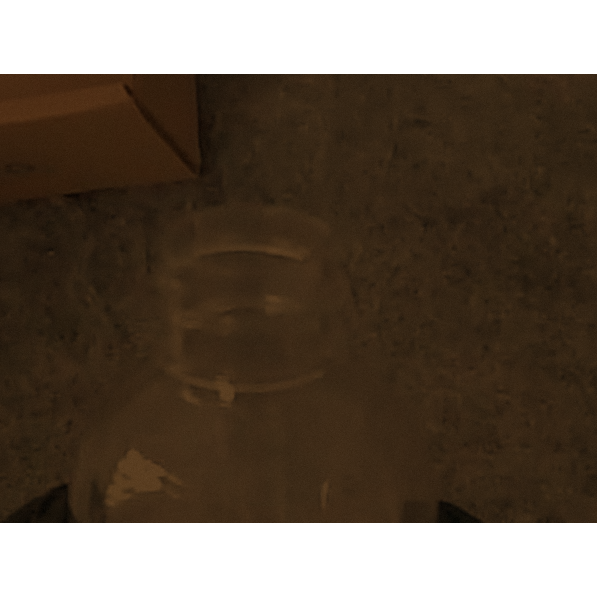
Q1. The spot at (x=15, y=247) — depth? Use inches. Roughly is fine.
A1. 11

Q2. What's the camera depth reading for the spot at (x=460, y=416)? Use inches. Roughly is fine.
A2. 9

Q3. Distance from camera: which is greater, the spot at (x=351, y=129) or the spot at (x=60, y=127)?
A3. spot at (x=351, y=129)

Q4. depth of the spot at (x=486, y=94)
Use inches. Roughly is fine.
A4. 10

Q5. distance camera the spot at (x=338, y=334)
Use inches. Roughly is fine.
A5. 10

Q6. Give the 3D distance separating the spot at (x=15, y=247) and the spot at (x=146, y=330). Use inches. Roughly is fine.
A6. 2

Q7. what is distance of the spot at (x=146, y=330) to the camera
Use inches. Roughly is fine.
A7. 10

